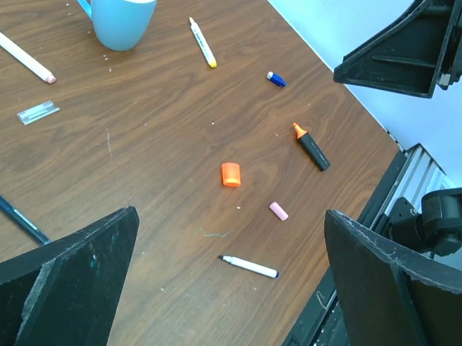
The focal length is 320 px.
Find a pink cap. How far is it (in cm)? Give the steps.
Pixel: (274, 206)
Opposite edges: (271, 203), (286, 218)
Span in the image = √((286 - 271)² + (218 - 203)²) = 21 px
Actual span ≈ 3.1 cm
Distance = focal length · actual span / span in the image = 320 · 3.1 / 21 = 47.2 cm
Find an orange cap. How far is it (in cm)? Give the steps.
Pixel: (230, 168)
Opposite edges: (231, 163), (231, 186)
Span in the image = 186 - 163 = 23 px
Actual span ≈ 3.4 cm
Distance = focal length · actual span / span in the image = 320 · 3.4 / 23 = 47.3 cm
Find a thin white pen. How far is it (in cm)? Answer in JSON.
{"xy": [235, 261], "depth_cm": 41.7}
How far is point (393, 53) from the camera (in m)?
0.257
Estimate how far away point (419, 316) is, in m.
0.068
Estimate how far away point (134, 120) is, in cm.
44.4
